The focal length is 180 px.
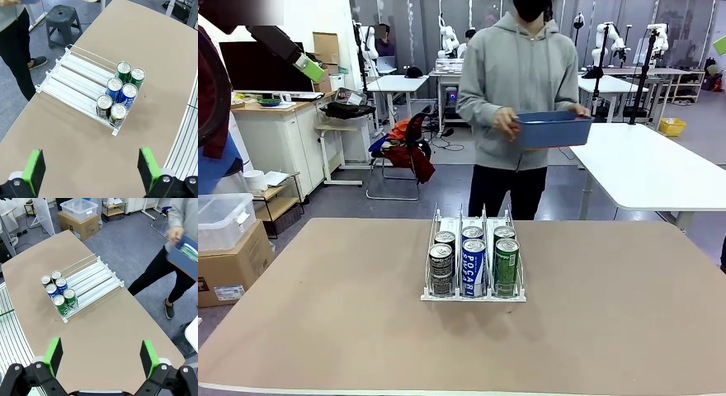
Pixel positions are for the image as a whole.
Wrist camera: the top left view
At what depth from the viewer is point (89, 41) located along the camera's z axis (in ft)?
2.762

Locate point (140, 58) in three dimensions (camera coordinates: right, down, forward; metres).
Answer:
(0.196, -0.188, 0.804)

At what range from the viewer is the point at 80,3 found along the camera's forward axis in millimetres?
2277

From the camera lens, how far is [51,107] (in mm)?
704

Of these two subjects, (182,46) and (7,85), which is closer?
(182,46)

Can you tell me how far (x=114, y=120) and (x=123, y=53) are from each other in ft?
1.202

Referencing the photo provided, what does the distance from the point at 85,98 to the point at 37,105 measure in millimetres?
201

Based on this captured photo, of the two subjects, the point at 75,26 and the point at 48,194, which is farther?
the point at 75,26

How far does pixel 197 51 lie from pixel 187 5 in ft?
6.697

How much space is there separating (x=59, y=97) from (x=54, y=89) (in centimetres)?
4.5

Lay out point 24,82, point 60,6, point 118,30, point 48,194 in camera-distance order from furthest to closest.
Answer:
1. point 60,6
2. point 24,82
3. point 118,30
4. point 48,194

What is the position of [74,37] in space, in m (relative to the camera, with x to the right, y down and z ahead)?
(-0.278, -0.708, 1.951)

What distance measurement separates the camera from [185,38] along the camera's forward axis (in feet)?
2.856

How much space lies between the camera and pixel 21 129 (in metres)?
0.664

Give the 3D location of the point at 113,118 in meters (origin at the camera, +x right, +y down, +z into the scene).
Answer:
(0.046, 0.064, 0.577)

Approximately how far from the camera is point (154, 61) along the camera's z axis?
800 mm

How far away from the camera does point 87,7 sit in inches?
88.21

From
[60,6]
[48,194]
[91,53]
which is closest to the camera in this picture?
[48,194]

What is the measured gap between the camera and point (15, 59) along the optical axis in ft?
3.613

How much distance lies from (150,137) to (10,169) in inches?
22.05

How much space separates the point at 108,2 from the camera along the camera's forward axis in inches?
89.85

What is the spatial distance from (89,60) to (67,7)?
3.788 ft

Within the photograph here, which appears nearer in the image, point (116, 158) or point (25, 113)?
point (116, 158)
